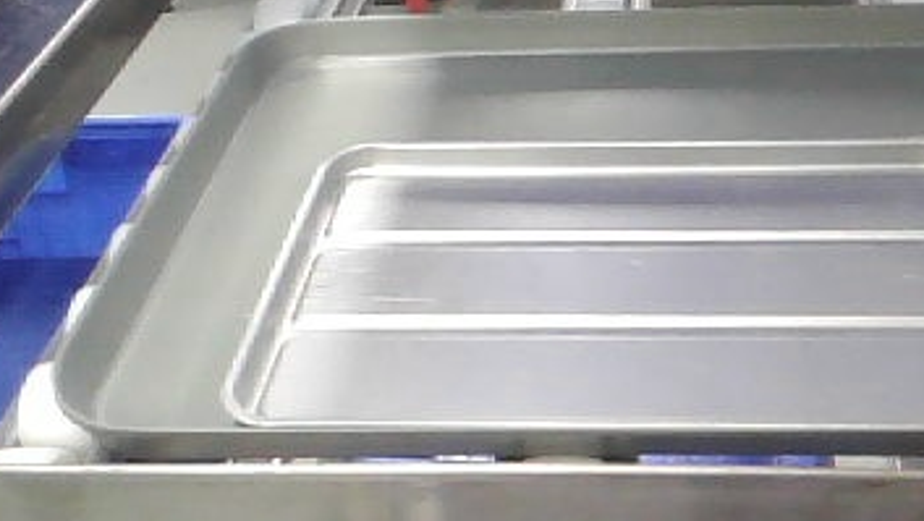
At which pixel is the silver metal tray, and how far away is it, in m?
(456, 231), 0.439 m
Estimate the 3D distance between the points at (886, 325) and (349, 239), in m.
0.18
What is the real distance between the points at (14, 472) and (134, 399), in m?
0.06
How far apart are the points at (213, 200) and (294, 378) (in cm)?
11.2
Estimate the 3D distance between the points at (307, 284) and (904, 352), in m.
0.19
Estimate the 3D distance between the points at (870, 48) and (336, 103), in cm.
22.3
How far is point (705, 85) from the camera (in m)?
0.53
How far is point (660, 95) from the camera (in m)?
0.52
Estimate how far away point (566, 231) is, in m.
0.44
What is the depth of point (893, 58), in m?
0.54
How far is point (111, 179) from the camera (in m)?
1.27
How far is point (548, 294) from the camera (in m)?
0.41
